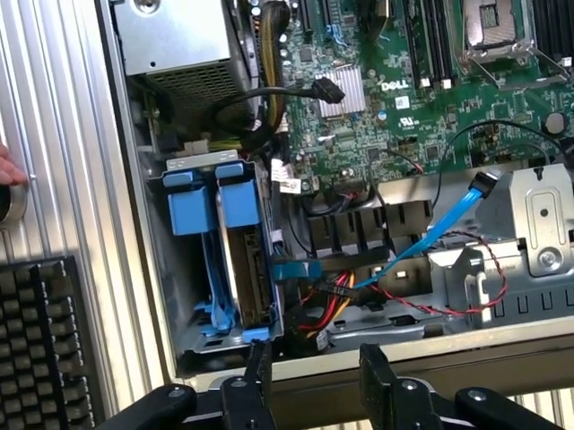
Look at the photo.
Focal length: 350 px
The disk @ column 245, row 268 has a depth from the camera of 22.8 cm.
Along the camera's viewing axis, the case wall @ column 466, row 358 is 21.1 cm out.
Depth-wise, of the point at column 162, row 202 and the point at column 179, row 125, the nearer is the point at column 162, row 202.
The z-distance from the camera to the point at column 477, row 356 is 21.1 cm.
